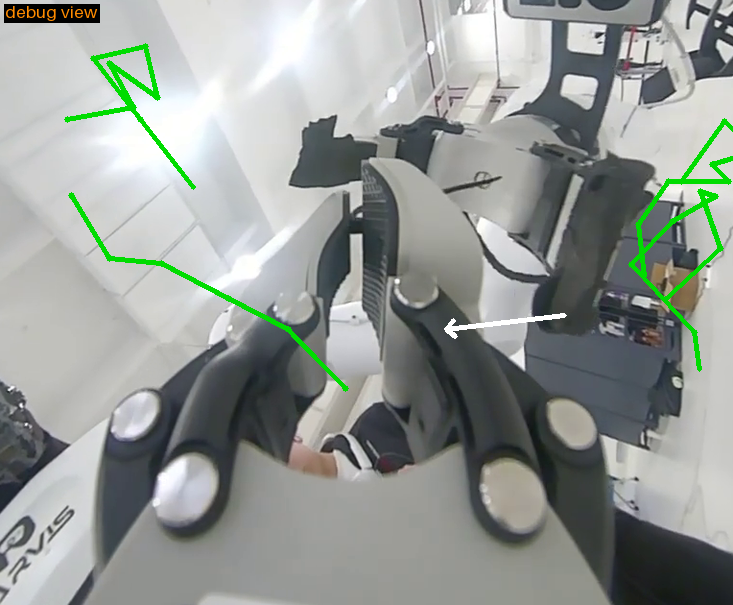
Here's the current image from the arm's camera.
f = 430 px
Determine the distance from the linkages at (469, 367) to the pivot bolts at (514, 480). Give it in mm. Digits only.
17
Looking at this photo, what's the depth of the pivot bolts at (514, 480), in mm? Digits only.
66
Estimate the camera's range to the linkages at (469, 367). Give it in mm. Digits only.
78
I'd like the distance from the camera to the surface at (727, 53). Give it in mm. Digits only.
1736
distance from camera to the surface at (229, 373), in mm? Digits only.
78
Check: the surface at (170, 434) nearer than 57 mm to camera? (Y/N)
N
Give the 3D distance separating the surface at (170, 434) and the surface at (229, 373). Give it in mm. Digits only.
12
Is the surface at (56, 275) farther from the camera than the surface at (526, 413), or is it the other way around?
surface at (56, 275)
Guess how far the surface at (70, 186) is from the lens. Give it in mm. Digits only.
3005
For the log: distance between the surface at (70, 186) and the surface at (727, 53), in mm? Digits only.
4051
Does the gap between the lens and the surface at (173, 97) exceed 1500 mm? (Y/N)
Y
